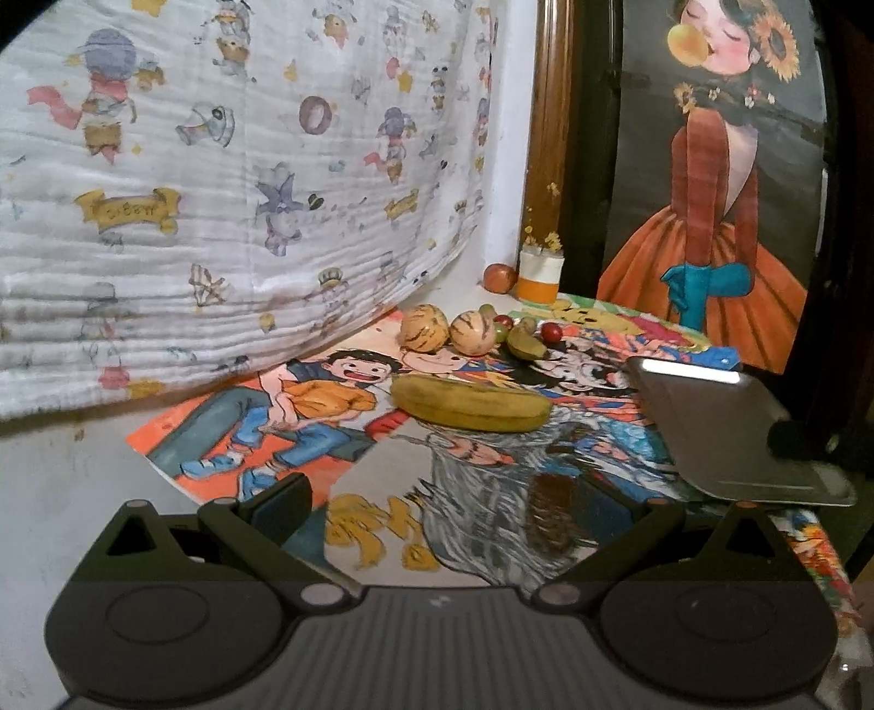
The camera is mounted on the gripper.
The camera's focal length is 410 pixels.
Guess how far the banana located at [447, 403] is from the lens. Answer in cm. A rough figure will do. Just the number.
30
Quick check: the banana located at [447, 403] wider than 2 cm? Answer yes or no.
Yes
Need the banana located at [447, 403]'s length. Answer in cm. A rough figure will do. Just the number.
12
